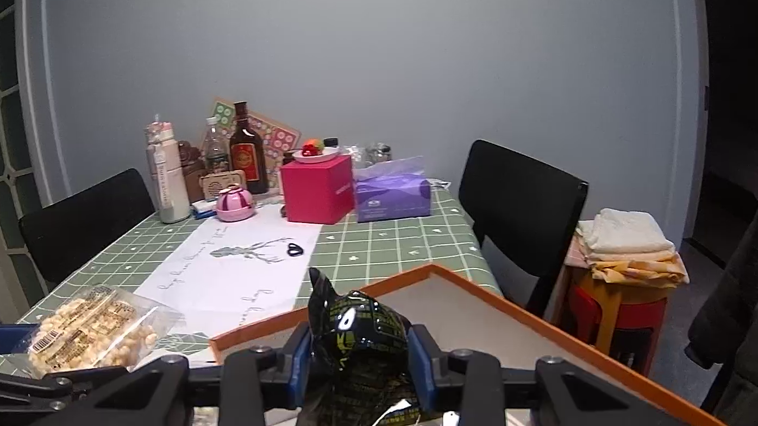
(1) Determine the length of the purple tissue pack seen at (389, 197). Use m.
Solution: 0.146 metres or so.
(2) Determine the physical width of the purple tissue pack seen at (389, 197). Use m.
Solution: 0.088 metres or so.
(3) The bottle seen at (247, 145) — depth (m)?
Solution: Approximately 1.038 metres.
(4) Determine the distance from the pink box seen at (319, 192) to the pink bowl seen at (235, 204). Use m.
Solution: Looks like 0.209 metres.
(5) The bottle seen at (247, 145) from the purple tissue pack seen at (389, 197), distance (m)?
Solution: Close to 0.467 metres.
